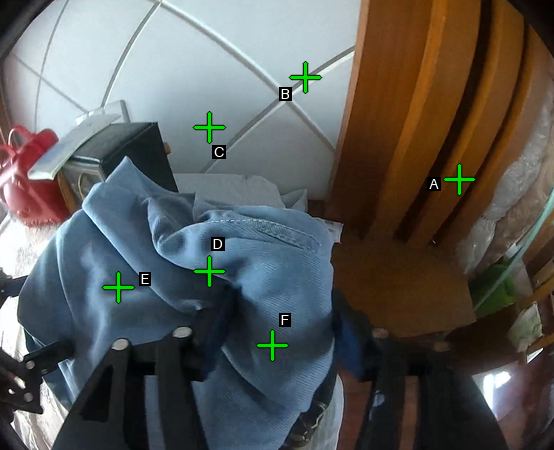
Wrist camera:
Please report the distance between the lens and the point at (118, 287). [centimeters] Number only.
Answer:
12.4
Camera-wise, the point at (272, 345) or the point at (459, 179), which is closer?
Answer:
point at (272, 345)
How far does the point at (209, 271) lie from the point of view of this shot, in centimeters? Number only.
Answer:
11.8
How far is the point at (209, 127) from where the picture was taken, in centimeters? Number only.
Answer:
49.6
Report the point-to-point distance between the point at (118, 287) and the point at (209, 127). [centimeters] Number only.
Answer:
47.6
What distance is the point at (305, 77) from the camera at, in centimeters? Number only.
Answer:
37.4
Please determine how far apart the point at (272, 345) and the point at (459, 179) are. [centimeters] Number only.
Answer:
55.2
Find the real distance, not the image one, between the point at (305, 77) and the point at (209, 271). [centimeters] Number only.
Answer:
43.0
